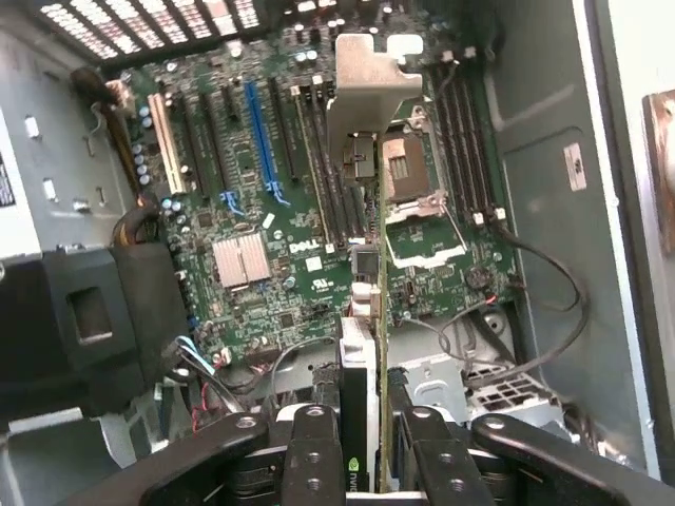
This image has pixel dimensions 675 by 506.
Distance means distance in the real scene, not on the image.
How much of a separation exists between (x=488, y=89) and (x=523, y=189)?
0.324 feet

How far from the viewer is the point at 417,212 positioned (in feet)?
1.214

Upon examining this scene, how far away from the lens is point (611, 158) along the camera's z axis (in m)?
0.235

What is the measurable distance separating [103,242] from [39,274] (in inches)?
2.90

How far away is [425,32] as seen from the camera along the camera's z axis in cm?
36.9

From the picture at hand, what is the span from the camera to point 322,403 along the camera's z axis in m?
0.121

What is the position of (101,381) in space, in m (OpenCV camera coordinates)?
(-0.142, 0.074, 0.248)

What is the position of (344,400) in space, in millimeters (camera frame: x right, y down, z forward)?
(2, 43, 125)

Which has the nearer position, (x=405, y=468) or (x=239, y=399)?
(x=405, y=468)

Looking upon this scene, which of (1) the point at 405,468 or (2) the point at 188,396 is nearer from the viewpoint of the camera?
(1) the point at 405,468

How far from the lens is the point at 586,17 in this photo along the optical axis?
227mm

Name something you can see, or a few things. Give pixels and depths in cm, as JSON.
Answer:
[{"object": "card", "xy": [359, 347], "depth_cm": 13.3}]

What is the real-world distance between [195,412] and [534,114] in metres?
0.364

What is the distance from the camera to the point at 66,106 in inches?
11.49

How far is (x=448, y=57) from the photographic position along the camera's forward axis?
353 millimetres

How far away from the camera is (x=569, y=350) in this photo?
1.094ft

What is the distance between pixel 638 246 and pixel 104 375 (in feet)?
1.071

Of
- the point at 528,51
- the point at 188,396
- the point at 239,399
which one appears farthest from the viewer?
the point at 239,399
